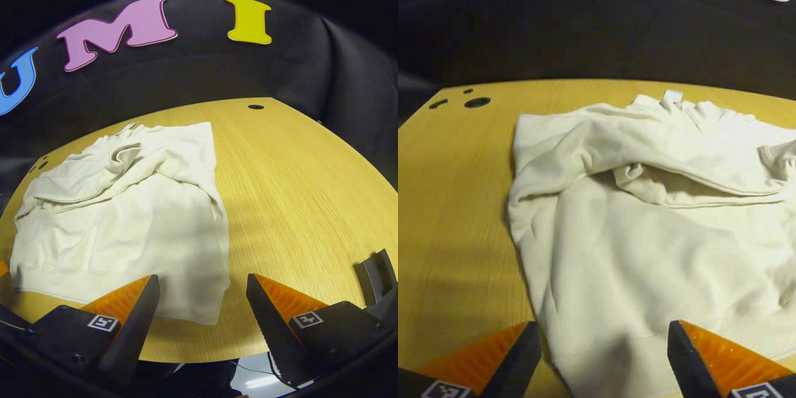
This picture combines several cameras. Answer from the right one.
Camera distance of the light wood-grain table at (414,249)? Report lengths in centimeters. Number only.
23.8

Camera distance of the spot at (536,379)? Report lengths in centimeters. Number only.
15.5

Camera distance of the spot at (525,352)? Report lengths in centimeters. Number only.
10.9

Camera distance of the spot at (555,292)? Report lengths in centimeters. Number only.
20.6

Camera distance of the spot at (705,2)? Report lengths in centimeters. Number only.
42.1

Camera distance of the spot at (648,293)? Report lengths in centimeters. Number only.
20.2

